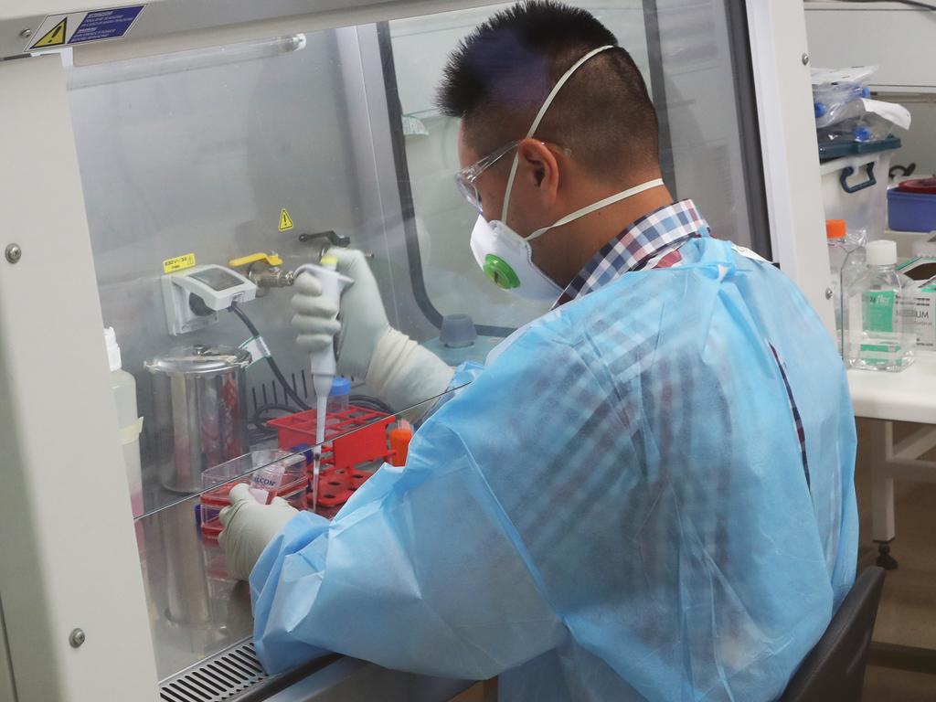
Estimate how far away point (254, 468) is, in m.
1.29
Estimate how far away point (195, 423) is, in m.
1.24
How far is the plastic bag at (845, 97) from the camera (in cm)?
222.5
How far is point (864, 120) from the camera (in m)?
2.23
